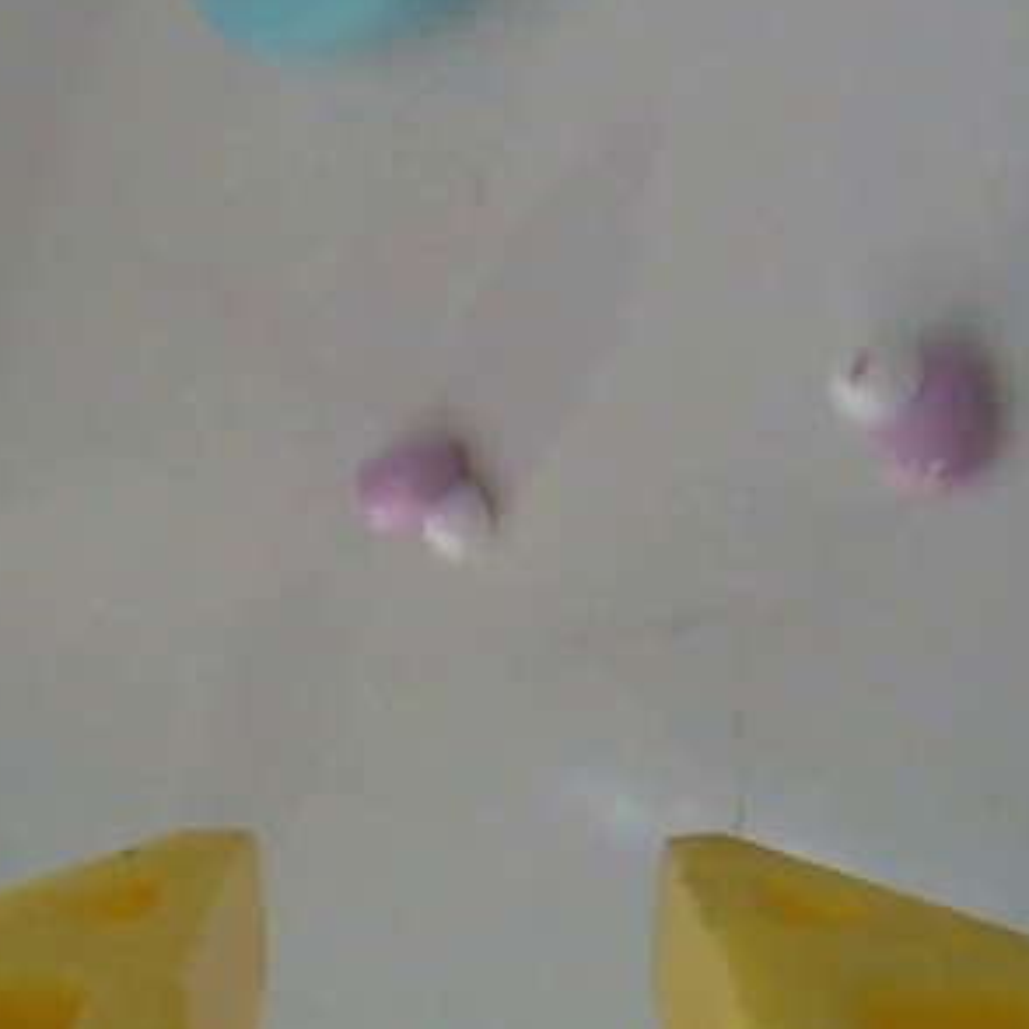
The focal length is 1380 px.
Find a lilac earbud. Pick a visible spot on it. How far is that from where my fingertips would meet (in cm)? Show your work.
Where the fingertips would meet: at (460, 894), depth: about 9.4 cm
Lilac earbud: at (925, 400), depth: about 19.3 cm
Ahead = object depth - fingertip depth = 19.3 - 9.4 = 9.9 cm
Right of the fingertips: about 6.7 cm
Down from the fingertips: about -3.4 cm
Total distance = sqrt(ahead^2 + right^2 + down^2) = sqrt(9.9^2 + 6.7^2 + (-3.4)^2) = 12.4 cm
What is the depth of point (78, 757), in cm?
35.0
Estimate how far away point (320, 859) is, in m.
0.297
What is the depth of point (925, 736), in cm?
21.0
